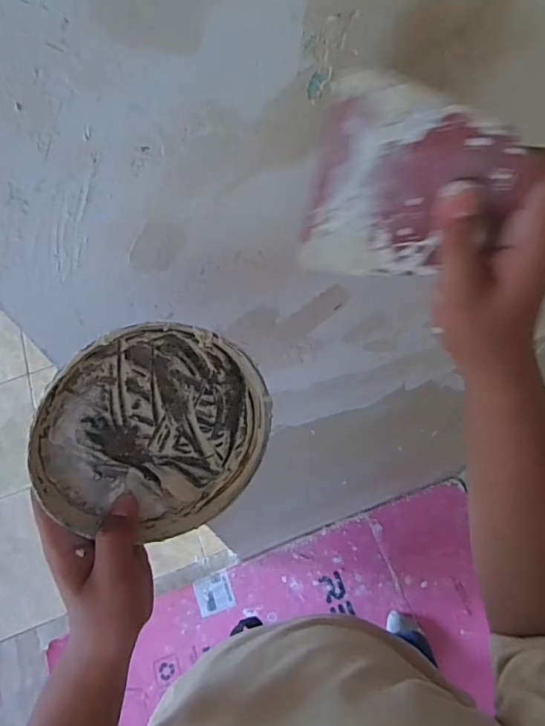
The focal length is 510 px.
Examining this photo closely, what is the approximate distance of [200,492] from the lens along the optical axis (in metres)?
0.362

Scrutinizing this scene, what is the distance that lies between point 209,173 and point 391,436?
75.8 centimetres

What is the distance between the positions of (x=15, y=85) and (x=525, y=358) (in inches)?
11.44

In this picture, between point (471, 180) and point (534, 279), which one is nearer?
point (471, 180)

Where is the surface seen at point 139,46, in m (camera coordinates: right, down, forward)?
(-0.054, -0.129, 0.207)

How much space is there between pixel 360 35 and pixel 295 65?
33 millimetres

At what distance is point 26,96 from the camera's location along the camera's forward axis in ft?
0.686

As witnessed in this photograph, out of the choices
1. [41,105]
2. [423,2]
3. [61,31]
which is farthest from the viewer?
[423,2]

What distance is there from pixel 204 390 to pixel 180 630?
1.241 metres

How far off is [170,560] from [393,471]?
29.18 inches

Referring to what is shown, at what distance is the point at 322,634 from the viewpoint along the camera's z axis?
453 mm

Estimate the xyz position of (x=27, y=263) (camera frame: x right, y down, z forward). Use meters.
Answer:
(-0.136, -0.055, 0.281)

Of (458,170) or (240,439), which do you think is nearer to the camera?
(458,170)

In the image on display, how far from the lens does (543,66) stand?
0.973 ft

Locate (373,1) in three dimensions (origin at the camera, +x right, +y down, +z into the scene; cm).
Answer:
(4.5, -16.2, 22.8)

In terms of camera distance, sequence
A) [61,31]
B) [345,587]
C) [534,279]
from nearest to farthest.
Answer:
1. [61,31]
2. [534,279]
3. [345,587]

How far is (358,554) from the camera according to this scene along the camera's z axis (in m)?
1.425

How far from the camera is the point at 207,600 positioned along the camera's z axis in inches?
54.55

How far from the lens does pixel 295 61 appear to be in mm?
239

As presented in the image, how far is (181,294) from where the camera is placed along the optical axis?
352 mm

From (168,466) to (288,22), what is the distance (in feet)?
0.863

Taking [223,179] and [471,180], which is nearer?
[471,180]

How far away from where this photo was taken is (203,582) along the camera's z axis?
4.589 feet
